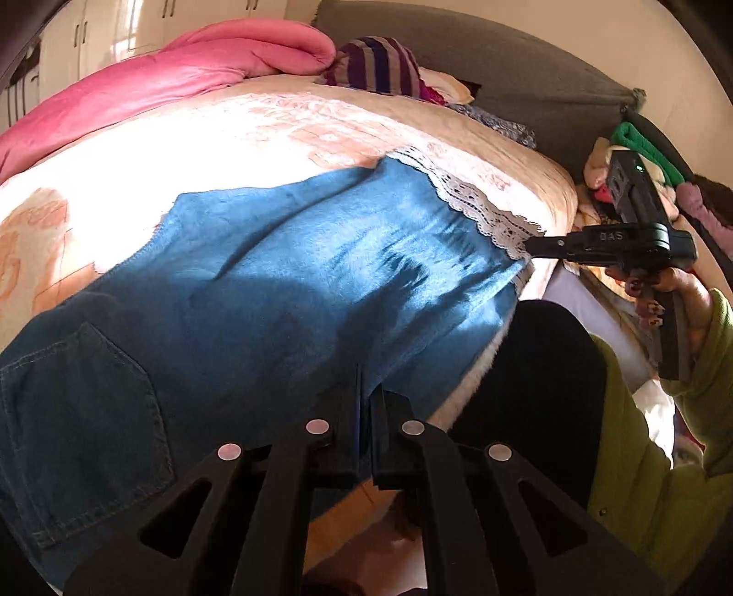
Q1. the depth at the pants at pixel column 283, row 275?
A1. Approximately 16.9 centimeters.

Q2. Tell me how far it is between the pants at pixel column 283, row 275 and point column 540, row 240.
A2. 23.8 centimeters or so.

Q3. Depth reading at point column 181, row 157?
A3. Point column 181, row 157 sits about 27.2 centimeters away.

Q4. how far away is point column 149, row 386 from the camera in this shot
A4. Point column 149, row 386 sits about 10.7 centimeters away.

